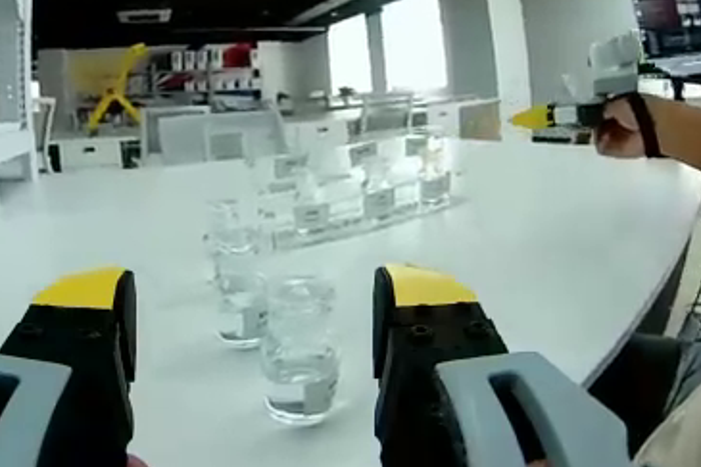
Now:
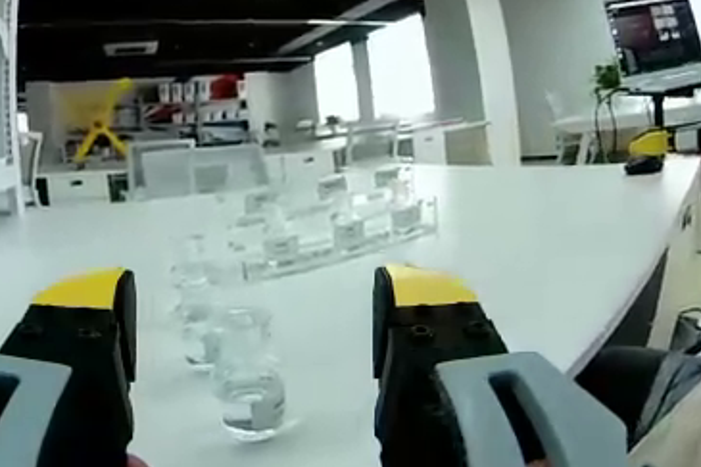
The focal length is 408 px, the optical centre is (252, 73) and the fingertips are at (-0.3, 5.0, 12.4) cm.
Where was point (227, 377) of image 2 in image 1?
[280, 356]
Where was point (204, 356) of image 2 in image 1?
[243, 331]
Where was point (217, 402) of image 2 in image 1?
[264, 382]
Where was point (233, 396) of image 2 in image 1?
[282, 376]
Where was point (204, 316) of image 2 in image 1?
[242, 287]
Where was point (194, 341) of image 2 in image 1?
[234, 314]
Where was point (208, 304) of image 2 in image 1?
[248, 274]
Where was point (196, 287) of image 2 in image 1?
[239, 255]
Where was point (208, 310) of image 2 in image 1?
[247, 281]
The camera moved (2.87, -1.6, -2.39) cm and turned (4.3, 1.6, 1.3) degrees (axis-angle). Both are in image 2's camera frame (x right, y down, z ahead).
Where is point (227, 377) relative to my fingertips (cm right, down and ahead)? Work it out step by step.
Match in image 1: (280, 356)
Lens distortion: too large to triangulate
Estimated depth ~ 20.0 cm
Right of the camera ~ -1.6 cm
Down from the camera ~ 18.8 cm
Offset = (right, down, depth) - fingertips = (-1.6, 18.8, 20.0) - (-0.3, 5.0, 12.4) = (-1.3, 13.8, 7.6) cm
Would the fingertips close on that exact spot? no
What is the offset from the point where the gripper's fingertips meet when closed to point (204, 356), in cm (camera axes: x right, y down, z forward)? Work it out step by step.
Match in image 1: (243, 331)
Lens distortion: too large to triangulate
Estimated depth ~ 27.9 cm
Right of the camera ~ -4.0 cm
Down from the camera ~ 23.7 cm
Offset = (right, down, depth) - fingertips = (-4.0, 23.7, 27.9) - (-0.3, 5.0, 12.4) = (-3.7, 18.7, 15.5) cm
Would the fingertips close on that exact spot? no
